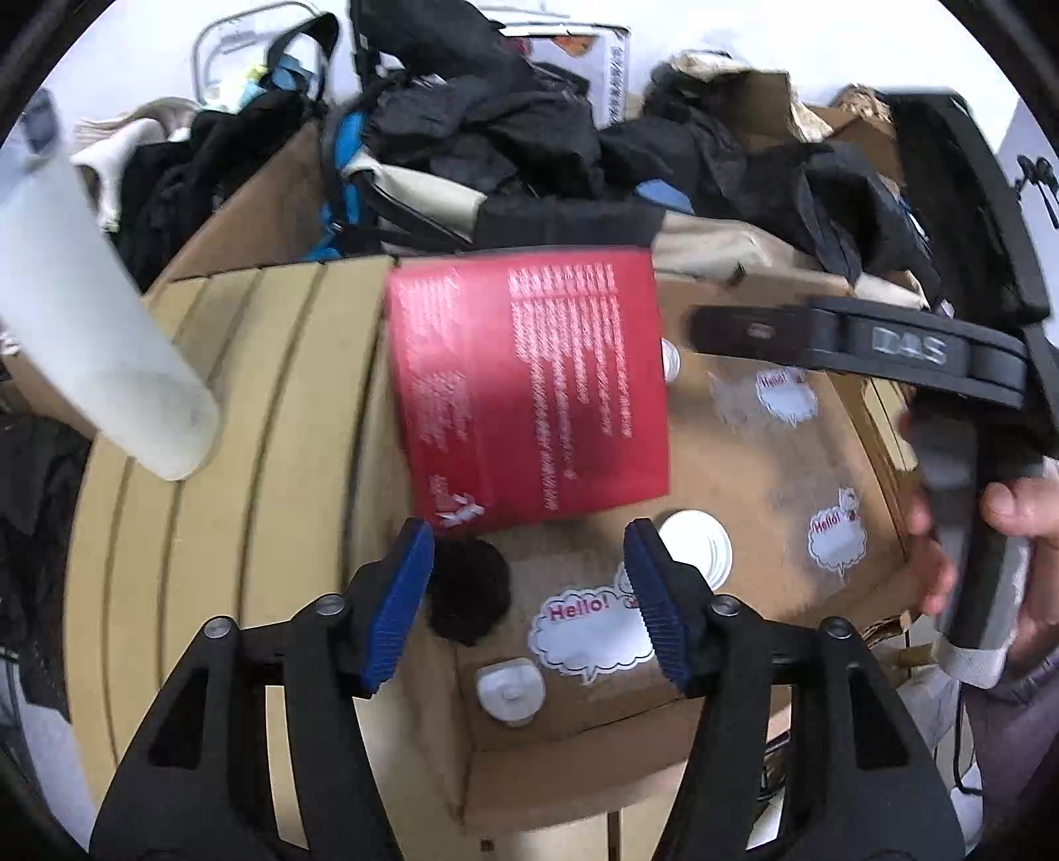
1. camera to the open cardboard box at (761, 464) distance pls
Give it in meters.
Approximately 0.214 m.
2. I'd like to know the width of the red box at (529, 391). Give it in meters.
That'd be about 0.106 m.
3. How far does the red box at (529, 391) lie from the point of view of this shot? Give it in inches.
The camera is 6.0 in from the red box at (529, 391).
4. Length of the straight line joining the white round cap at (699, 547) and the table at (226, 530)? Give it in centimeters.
My estimate is 23.6 cm.
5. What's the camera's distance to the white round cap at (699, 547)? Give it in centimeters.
About 17.0 cm from the camera.
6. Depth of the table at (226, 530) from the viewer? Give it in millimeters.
About 167 mm.
